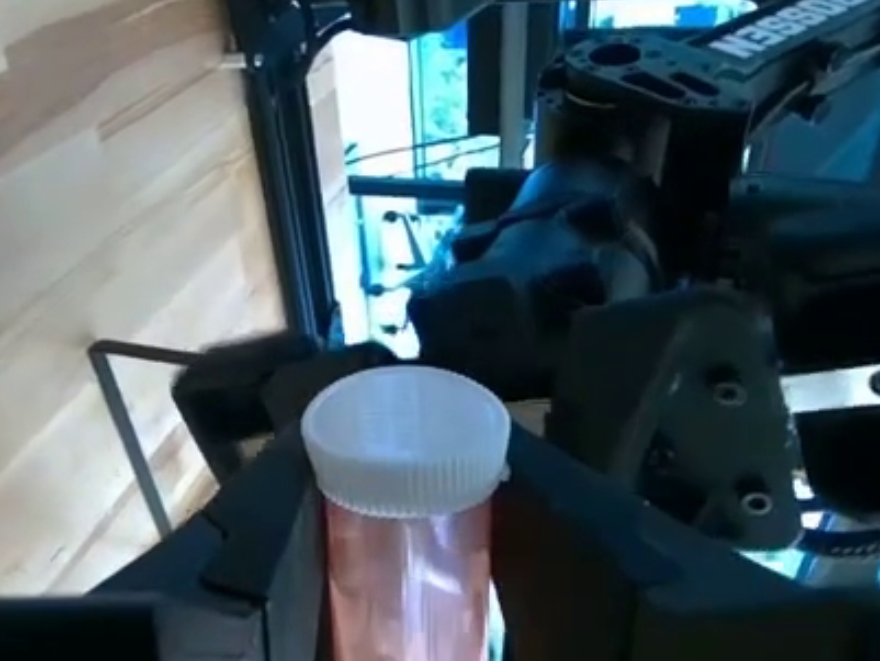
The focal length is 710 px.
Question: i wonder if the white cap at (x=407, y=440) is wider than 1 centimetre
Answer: Yes

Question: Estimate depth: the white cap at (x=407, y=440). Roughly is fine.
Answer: Around 9 centimetres

